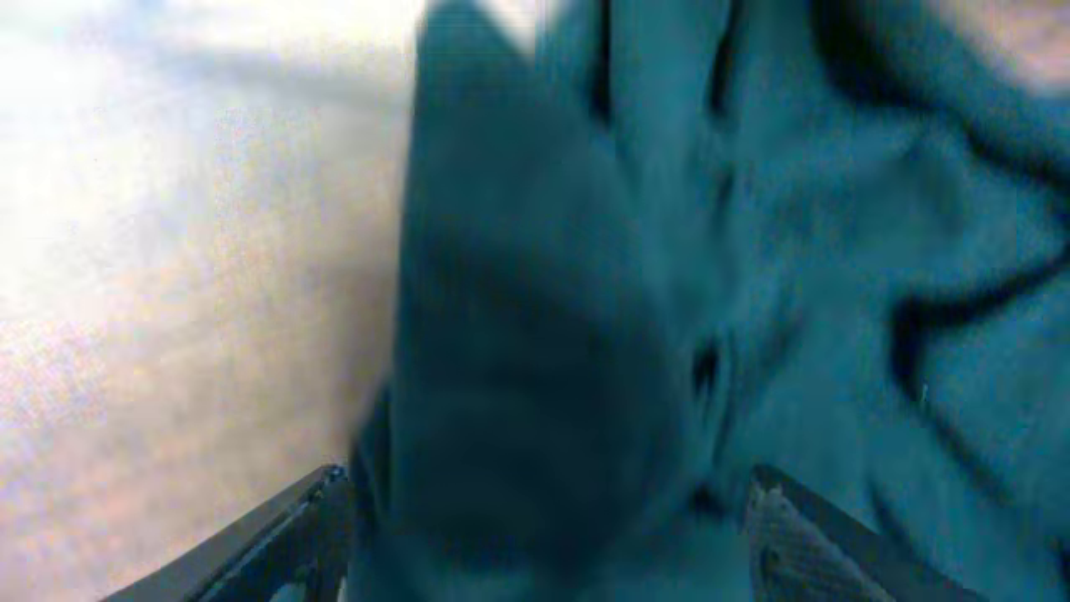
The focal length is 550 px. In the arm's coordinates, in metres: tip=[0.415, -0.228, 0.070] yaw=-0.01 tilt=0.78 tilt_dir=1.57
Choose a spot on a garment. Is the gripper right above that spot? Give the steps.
Garment: pixel (552, 335)
Spot straight below the gripper: (536, 489)
Error right in the image ~ 0.004 m
Error up in the image ~ 0.050 m
Image right, in the arm's axes = (cos(yaw), sin(yaw)) = (cos(-0.01), sin(-0.01)) = (1.000, -0.010)
Image up, in the arm's axes = (-sin(yaw), cos(yaw)) = (0.010, 1.000)
Move = error right * image right + error up * image up = 0.004 * (1.000, -0.010) + 0.050 * (0.010, 1.000) = (0.005, 0.050) m
Goal = tip + move = (0.415, -0.228) + (0.005, 0.050) = (0.420, -0.178) m
Length of the move = sqrt(0.005**2 + 0.050**2) = 0.050 m
Lined up (within 0.02 m)? 0.050 >= 0.02, so no
